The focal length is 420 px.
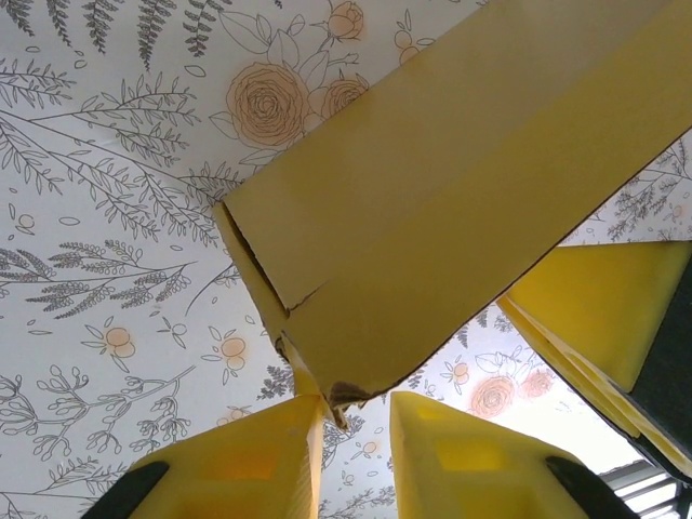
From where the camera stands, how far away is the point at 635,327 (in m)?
0.090

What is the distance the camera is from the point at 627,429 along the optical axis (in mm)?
130

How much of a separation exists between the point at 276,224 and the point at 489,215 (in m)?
0.079

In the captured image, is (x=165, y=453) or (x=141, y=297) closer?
(x=165, y=453)

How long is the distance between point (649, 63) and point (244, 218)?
13.5 centimetres

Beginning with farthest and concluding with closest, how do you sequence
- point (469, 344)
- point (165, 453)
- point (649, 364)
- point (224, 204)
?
point (469, 344), point (224, 204), point (649, 364), point (165, 453)

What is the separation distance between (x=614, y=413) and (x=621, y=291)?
56 mm

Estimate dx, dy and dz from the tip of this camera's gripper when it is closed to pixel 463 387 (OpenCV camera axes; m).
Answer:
(0.079, 0.056, 0.204)

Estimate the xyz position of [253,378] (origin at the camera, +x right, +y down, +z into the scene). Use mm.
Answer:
(-56, 69, 243)

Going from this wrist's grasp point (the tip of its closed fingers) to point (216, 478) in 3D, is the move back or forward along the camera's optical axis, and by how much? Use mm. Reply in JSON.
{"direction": "back", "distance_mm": 33}

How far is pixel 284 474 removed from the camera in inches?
2.47

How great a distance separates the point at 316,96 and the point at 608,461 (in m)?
0.406

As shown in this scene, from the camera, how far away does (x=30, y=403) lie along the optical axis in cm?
20.8

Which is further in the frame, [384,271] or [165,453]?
[384,271]

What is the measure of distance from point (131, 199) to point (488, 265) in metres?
0.176

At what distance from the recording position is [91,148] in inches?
7.39

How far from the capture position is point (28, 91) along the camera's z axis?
6.89 inches

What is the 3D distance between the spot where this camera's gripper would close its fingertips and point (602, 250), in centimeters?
7.0

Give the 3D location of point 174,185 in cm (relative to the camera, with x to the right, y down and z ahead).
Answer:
(-8.5, -3.6, 20.3)

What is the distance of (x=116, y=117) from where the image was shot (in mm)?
188

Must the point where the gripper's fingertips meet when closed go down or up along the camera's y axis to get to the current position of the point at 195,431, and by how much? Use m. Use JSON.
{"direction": "down", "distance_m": 0.064}

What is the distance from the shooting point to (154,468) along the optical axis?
0.063 m

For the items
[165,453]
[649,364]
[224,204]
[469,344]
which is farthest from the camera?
[469,344]

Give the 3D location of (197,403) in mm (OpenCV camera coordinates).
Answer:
(-86, 81, 236)

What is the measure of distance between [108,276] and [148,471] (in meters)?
0.169

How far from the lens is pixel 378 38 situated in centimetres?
21.6

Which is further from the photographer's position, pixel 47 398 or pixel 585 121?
pixel 47 398
